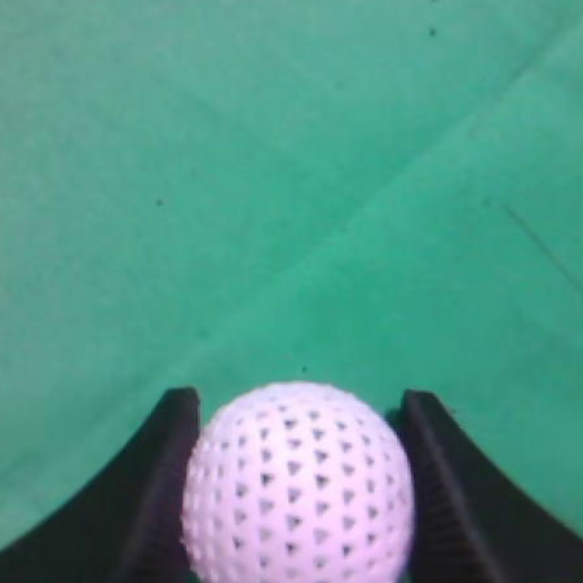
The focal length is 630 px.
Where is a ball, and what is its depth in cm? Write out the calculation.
Pixel: (299, 498)
Endpoints: (184, 495), (414, 495)
Size in the image = 414 − 184 = 230 px
True size ≈ 3.5 cm
Distance = focal length × true size / size in the image = 630 × 3.5 / 230 = 9.6 cm
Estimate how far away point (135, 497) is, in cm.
8.1
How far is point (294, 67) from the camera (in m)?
0.114
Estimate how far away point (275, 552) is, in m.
0.087
